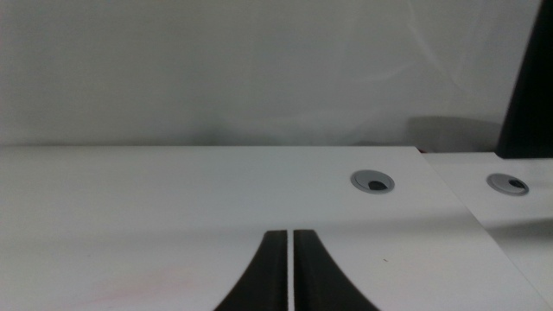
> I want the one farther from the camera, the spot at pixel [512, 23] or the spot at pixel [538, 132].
the spot at pixel [512, 23]
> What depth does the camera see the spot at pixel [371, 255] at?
15.5 inches
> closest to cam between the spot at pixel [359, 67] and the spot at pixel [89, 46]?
the spot at pixel [89, 46]
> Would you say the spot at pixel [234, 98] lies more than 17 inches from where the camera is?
yes
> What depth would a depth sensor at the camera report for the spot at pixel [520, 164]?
25.2 inches
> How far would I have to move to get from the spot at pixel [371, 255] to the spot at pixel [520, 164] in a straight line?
15.8 inches
